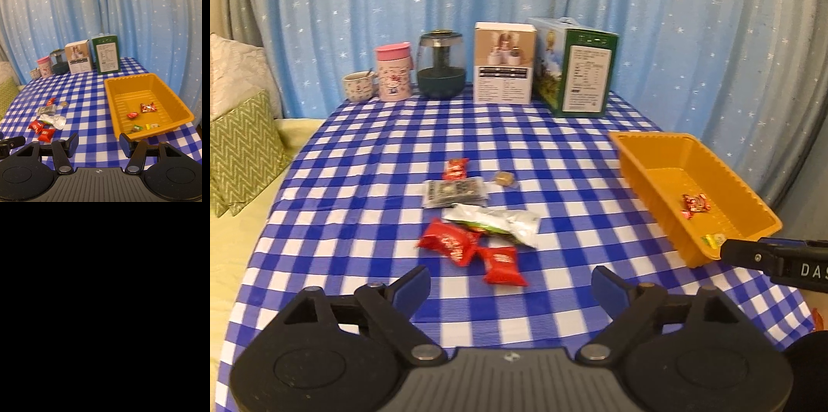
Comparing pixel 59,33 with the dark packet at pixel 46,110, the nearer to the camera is the dark packet at pixel 46,110.
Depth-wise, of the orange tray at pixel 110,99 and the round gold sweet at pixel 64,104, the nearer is the orange tray.
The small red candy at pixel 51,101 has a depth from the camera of 474 mm.
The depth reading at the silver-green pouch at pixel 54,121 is 368 mm.
